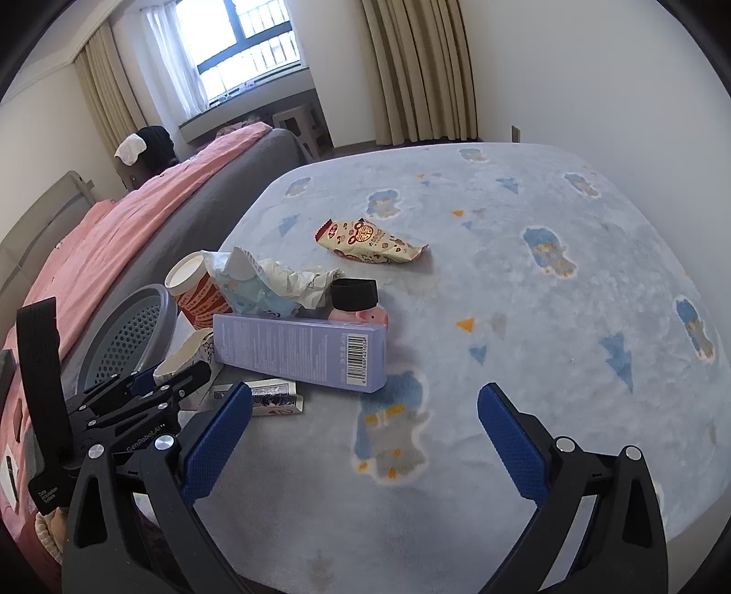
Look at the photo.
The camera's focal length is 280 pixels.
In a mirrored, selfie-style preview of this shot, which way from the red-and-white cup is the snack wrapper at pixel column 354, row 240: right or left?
left

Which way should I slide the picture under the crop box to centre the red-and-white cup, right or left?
right

